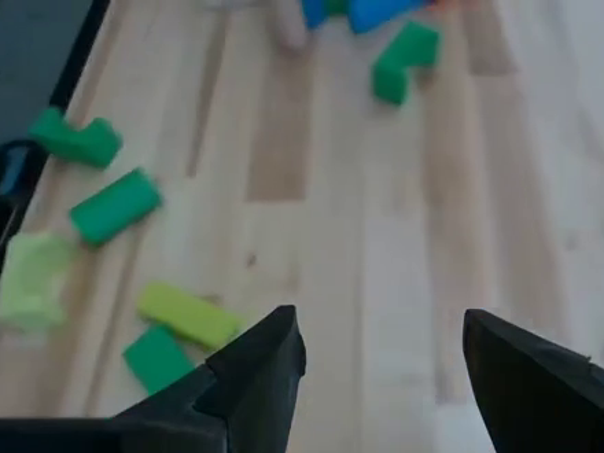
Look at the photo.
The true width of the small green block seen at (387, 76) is 2.8 centimeters.
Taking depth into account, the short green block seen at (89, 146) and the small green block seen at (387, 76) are 24.0 centimeters apart.
